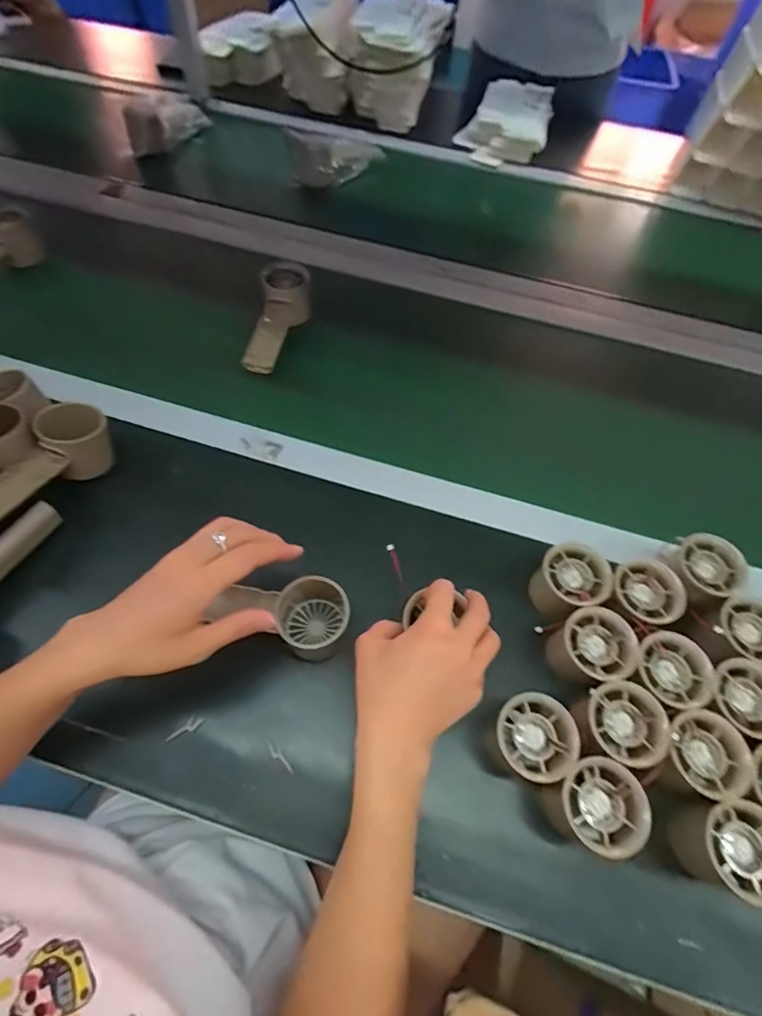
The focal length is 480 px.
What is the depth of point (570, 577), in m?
0.404
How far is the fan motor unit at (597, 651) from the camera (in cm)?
40.0
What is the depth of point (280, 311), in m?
0.557
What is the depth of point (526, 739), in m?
0.343
